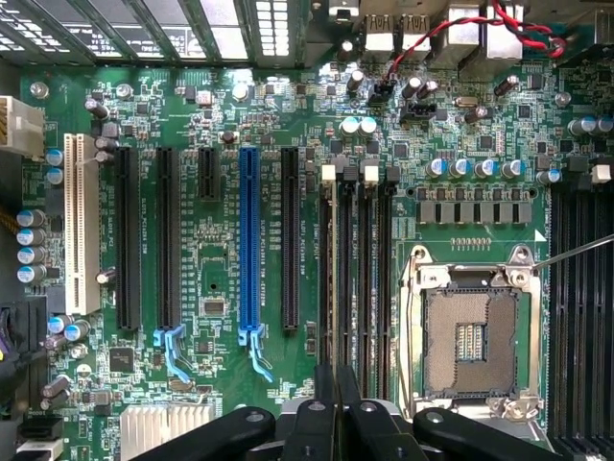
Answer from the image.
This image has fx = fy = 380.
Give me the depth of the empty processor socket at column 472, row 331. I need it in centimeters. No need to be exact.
20 cm.
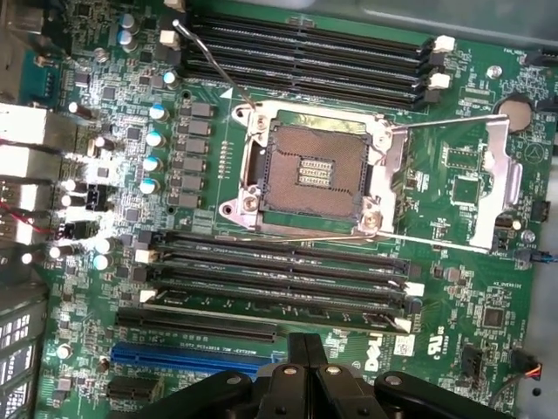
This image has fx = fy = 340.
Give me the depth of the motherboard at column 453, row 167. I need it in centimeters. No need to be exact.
21 cm.
